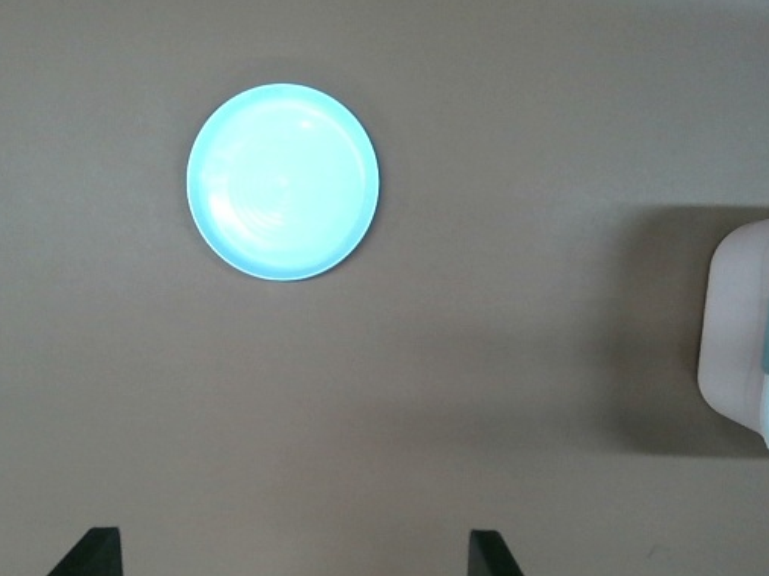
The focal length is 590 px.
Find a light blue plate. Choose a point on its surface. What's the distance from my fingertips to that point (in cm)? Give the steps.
Where the fingertips would meet: at (294, 563), depth ≈ 16.4 cm
Light blue plate: at (284, 181), depth ≈ 57.4 cm
Forward = object depth − fingertip depth = 57.4 − 16.4 = 41.0 cm
Right of the fingertips ≈ -3.5 cm
Down from the fingertips ≈ -21.7 cm
Distance = √(forward² + right² + down²) = √(41.0² + (-3.5)² + (-21.7)²) = 46.5 cm
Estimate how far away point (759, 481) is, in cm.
62.0
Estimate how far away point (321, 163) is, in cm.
57.0
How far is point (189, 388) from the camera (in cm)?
61.0
